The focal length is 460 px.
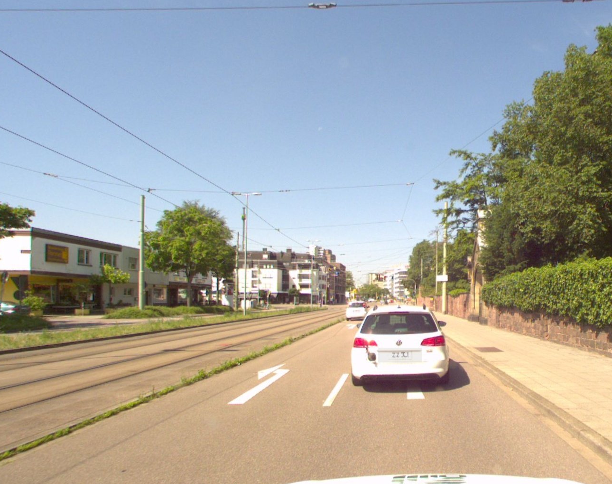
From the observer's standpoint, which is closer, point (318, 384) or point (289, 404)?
point (289, 404)

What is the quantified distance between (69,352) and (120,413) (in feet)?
29.8

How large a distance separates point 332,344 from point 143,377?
7.43 metres

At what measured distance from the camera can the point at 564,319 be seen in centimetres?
1185

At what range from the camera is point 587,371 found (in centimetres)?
737

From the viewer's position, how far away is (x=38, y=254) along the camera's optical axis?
1718 inches

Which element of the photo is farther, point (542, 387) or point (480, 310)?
point (480, 310)

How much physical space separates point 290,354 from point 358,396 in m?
6.55

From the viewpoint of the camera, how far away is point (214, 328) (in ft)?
82.5

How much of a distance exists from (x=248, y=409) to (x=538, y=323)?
11.9 meters

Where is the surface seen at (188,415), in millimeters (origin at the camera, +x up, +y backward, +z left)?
(-2338, -6630, 1514)

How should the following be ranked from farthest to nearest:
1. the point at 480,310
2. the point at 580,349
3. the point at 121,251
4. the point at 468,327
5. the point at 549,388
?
the point at 121,251 > the point at 480,310 > the point at 468,327 > the point at 580,349 > the point at 549,388

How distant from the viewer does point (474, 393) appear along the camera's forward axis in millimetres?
6662

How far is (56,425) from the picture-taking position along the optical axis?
6255mm

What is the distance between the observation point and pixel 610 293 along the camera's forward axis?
28.5 feet

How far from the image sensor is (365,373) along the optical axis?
686 centimetres

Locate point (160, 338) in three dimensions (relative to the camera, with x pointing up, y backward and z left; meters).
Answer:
(-3.81, -19.72, 5.38)

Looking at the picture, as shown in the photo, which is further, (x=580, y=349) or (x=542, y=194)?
(x=542, y=194)

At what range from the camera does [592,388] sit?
19.8ft

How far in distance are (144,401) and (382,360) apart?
3739 millimetres

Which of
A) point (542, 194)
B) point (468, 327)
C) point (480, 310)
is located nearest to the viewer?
point (542, 194)

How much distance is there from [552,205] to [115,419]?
15.7 m

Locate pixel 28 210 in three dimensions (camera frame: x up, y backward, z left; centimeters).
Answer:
(146, -3102, 1476)
